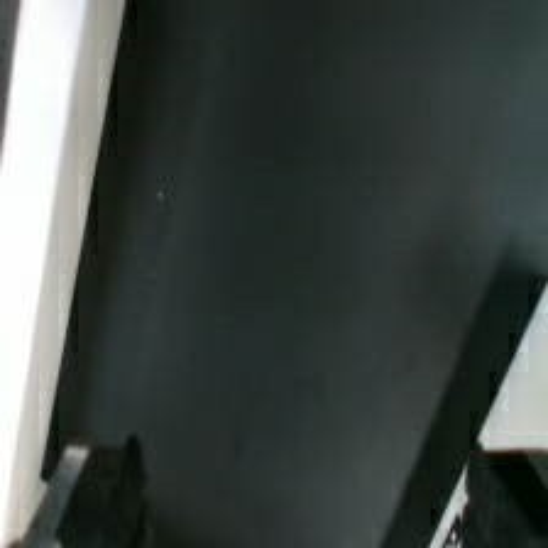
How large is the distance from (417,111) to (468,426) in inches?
3.50

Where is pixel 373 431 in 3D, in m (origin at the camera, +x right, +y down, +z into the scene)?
(0.046, 0.044, 0.187)

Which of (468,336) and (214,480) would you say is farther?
(214,480)

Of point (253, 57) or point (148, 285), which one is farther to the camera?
point (148, 285)

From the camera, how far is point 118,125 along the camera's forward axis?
16.5cm

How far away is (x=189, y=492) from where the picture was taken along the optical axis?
0.655ft

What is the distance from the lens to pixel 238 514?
20.1cm

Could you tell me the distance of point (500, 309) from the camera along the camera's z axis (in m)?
0.172

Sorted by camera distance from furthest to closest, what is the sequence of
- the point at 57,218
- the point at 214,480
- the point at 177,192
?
the point at 214,480 > the point at 177,192 > the point at 57,218

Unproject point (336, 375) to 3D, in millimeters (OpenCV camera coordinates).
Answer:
(28, 28, 183)

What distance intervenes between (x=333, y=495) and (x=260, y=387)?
0.050m

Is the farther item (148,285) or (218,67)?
(148,285)

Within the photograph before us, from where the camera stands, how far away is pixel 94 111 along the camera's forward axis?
0.504 feet

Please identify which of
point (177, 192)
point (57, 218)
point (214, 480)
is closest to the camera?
point (57, 218)

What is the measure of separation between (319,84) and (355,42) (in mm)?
17

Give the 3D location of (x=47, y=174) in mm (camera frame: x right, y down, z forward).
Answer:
(-82, -19, 138)

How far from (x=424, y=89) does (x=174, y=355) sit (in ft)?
0.424

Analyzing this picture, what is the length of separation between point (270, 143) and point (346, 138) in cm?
3.2

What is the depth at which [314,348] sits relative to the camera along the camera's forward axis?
18.1 centimetres

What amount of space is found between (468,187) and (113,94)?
5.91 inches

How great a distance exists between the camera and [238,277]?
0.176m

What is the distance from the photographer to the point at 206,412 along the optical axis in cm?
19.0

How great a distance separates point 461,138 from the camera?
0.158 meters
